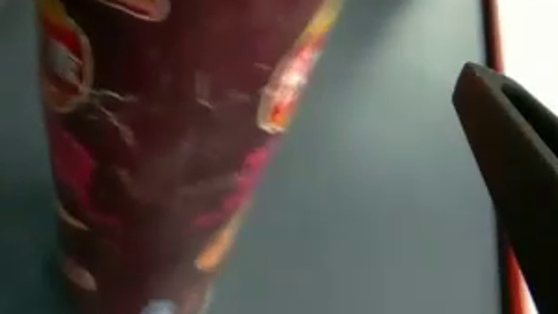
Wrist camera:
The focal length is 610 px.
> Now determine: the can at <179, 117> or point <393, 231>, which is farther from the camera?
Point <393, 231>
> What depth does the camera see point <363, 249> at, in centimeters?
About 29.7 cm
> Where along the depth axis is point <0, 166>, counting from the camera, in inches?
About 10.9 in
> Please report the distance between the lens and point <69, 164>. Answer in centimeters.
About 15.0 cm
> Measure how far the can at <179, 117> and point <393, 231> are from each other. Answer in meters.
About 0.199 m
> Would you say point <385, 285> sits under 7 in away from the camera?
No
